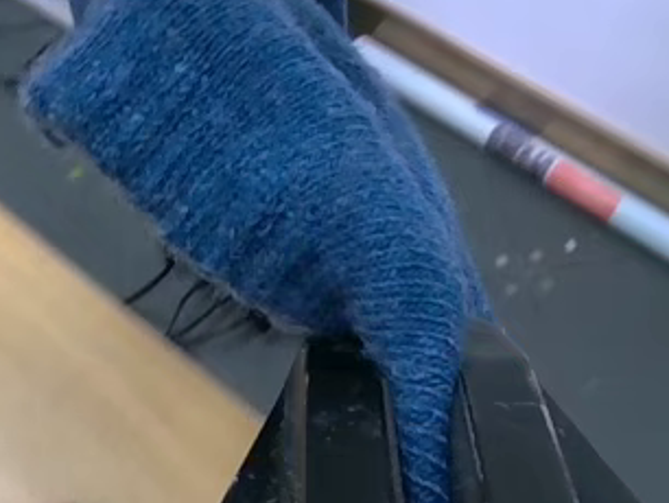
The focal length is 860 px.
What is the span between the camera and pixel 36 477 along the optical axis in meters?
0.214

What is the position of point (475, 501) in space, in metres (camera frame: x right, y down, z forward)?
(0.011, 0.019, 0.065)

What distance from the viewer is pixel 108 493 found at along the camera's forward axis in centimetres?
21.1

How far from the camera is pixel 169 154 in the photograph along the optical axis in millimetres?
86

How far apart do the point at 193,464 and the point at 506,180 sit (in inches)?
36.89

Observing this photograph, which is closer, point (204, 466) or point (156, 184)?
point (156, 184)

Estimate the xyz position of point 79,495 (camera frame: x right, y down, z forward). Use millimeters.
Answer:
(-64, 61, 210)

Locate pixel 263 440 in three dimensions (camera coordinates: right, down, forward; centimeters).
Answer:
(-0.6, 1.6, 7.3)

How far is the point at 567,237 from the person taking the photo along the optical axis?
3.434 ft

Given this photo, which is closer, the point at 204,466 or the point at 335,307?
the point at 335,307

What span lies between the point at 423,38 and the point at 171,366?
3.361ft

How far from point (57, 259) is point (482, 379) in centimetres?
20.7

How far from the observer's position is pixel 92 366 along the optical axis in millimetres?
233

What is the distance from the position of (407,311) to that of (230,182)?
22mm

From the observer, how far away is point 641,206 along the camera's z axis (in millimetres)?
1021

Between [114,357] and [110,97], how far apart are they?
162 millimetres

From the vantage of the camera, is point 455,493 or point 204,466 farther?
point 204,466

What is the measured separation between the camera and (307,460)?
67 mm

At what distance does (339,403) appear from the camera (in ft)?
0.242

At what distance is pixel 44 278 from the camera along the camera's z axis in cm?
25.2
